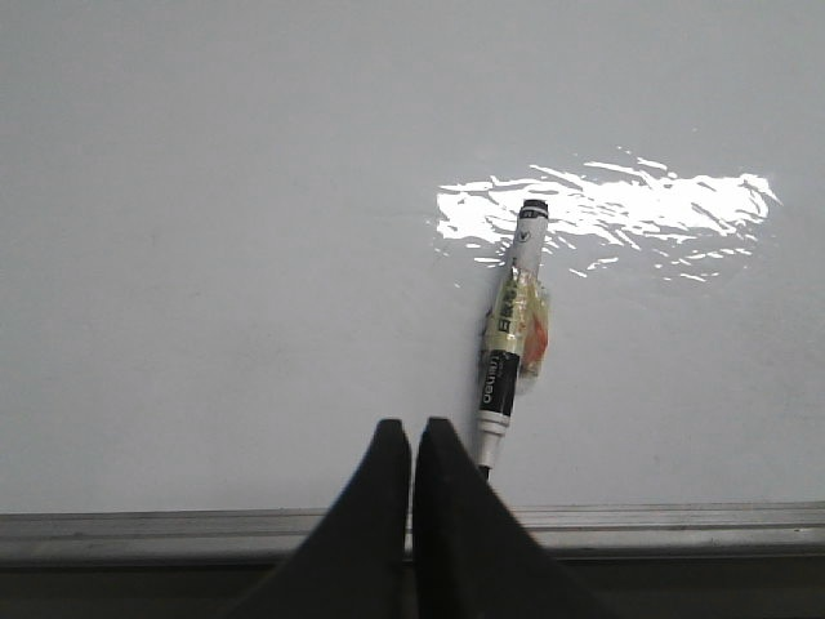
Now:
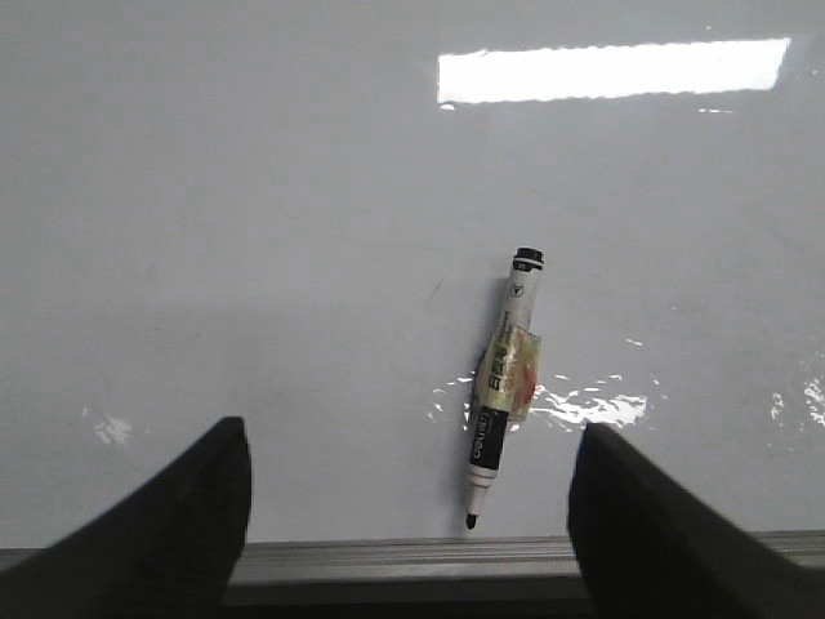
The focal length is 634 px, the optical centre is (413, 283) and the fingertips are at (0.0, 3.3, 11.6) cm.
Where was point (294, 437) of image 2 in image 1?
[293, 396]
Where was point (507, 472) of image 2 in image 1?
[519, 431]
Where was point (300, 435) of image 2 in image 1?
[300, 393]
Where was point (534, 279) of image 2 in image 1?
[540, 226]
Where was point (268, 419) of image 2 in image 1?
[268, 377]
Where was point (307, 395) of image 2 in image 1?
[308, 353]
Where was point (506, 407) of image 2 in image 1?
[517, 351]
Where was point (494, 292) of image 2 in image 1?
[500, 254]
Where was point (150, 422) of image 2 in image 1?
[142, 379]
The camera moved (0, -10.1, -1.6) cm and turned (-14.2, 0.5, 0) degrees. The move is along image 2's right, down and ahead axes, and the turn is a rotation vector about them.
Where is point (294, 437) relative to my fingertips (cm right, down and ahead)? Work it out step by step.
Match in image 1: (293, 396)
Lens distortion: small
Without the rotation = (293, 396) rotated by (14.2, -0.5, 0) degrees = (289, 238)
Shift in y = 238 - 437 = -199 px
Pixels from centre = 238 - 283 = -45 px
Depth = (focal length * move down - pixels from centre * move ahead) / shift = (634 * (-10.1) - (-45) * (-1.6)) / (-199) = (-6403.4 - 72) / (-199) = -6475.4 / (-199) = 32.5 cm
Right of the camera = (x - centre x) * depth / focal length = (294 - 413) * 32.5 / 634 = -6.1 cm
Down from the camera = (y - centre y) * depth / focal length = (437 - 283) * 32.5 / 634 = 7.9 cm
From the fingertips = (right, down, depth) - fingertips = (-6.1, 7.9, 32.5) - (0.0, 3.3, 11.6) = (-6.1, 4.6, 20.9) cm
Would closing now pinch that exact spot? no
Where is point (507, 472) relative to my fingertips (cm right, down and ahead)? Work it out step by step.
Match in image 1: (519, 431)
Lens distortion: small
Without the rotation = (519, 431) rotated by (14.2, -0.5, 0) degrees = (511, 271)
Shift in y = 271 - 472 = -201 px
Pixels from centre = 271 - 283 = -12 px
Depth = (focal length * move down - pixels from centre * move ahead) / shift = (634 * (-10.1) - (-12) * (-1.6)) / (-201) = (-6403.4 - 19.2) / (-201) = -6422.6 / (-201) = 32.0 cm
Right of the camera = (x - centre x) * depth / focal length = (507 - 413) * 32.0 / 634 = 4.7 cm
Down from the camera = (y - centre y) * depth / focal length = (472 - 283) * 32.0 / 634 = 9.5 cm
From the fingertips = (right, down, depth) - fingertips = (4.7, 9.5, 32.0) - (0.0, 3.3, 11.6) = (4.7, 6.2, 20.4) cm
Would closing now pinch that exact spot? no
